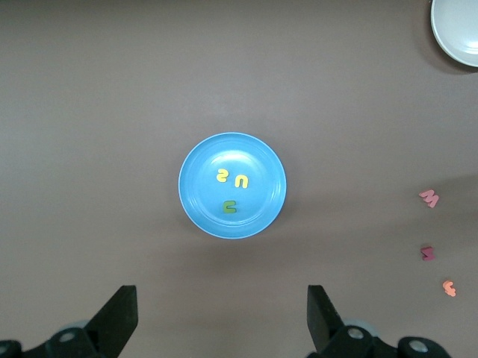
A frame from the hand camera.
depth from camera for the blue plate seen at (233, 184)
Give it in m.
The camera sees the blue plate seen at (233, 184) at a depth of 0.547 m.
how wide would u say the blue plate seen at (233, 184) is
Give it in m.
Measured across, the blue plate seen at (233, 184) comes to 0.196 m.
